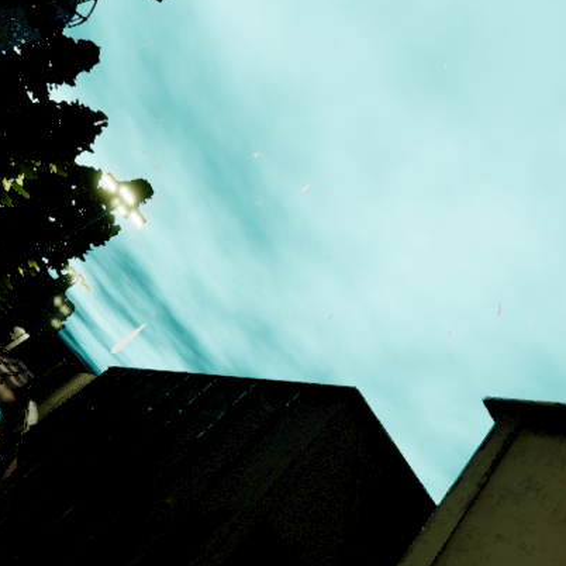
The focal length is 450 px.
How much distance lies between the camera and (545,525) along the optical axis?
62.9 inches

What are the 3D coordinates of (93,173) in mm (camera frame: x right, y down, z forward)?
(-11505, -6425, 28528)

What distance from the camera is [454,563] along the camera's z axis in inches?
65.7

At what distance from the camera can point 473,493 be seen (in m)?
1.90

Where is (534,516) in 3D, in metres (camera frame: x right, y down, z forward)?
(0.99, 0.92, 1.66)

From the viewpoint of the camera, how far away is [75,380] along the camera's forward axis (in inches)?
787

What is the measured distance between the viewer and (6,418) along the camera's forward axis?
2371cm

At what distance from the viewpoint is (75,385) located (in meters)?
18.5

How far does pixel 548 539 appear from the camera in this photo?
1.54 metres

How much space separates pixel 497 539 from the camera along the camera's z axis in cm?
166

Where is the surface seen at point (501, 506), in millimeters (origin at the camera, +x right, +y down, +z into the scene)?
(917, 939, 1778)

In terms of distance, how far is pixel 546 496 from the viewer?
1.70 meters
